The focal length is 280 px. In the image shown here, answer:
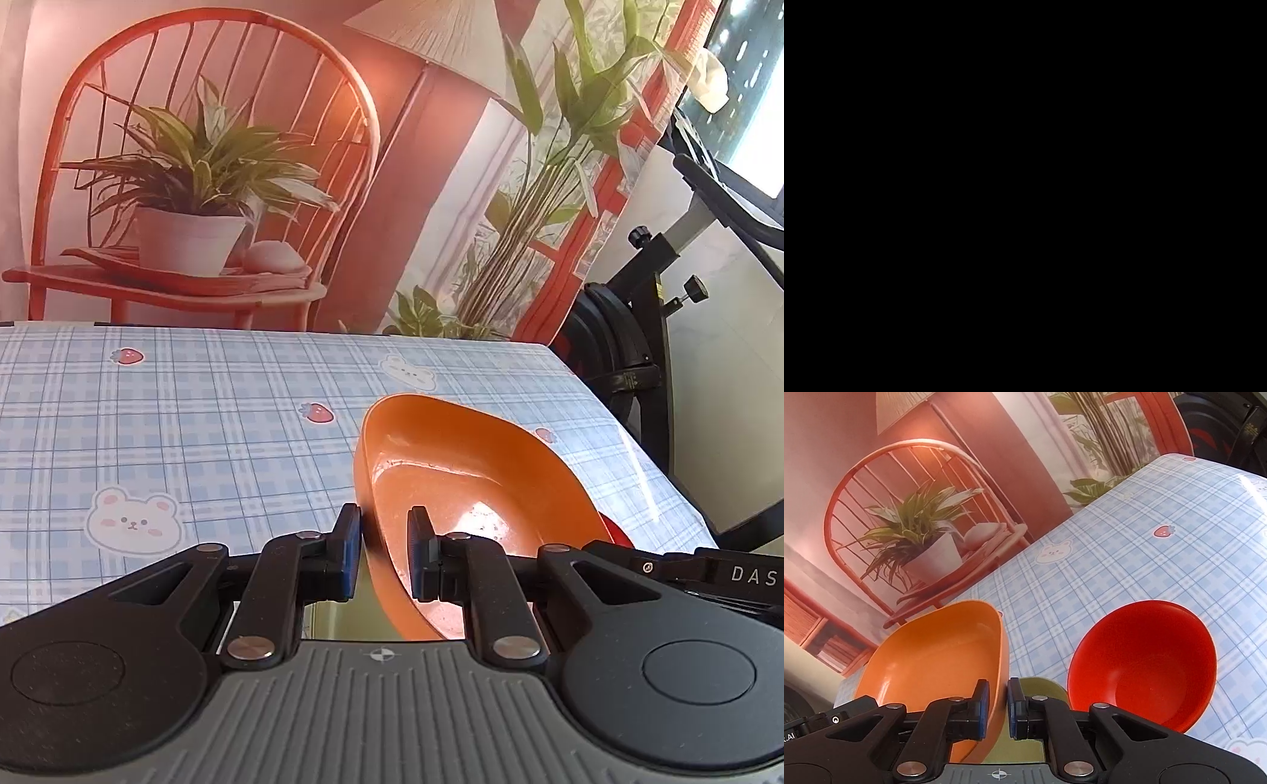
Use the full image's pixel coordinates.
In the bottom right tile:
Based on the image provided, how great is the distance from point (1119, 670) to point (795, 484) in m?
0.70

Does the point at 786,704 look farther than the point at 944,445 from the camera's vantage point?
Yes

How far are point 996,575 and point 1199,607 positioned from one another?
13.83 inches

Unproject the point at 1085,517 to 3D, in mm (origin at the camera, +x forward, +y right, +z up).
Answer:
(486, 106, 124)

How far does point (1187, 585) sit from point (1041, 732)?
262mm

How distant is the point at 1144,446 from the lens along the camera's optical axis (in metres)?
0.61

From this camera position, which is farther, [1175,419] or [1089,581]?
[1175,419]

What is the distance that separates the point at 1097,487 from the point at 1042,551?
0.30 m

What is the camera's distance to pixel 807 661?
110.2cm

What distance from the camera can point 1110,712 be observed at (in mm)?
82

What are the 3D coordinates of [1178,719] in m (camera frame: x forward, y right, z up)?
(0.172, 0.116, -0.092)

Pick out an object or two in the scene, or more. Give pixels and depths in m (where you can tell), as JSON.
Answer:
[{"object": "red bowl", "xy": [1142, 664], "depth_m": 0.236}, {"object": "green plate", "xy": [1039, 689]}]

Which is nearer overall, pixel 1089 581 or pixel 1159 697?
pixel 1159 697

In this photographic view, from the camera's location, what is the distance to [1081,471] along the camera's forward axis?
63.2cm

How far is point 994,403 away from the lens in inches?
19.47

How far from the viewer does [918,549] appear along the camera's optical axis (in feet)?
2.07

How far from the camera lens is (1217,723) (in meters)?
0.17

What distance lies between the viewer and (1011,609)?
42.3 centimetres
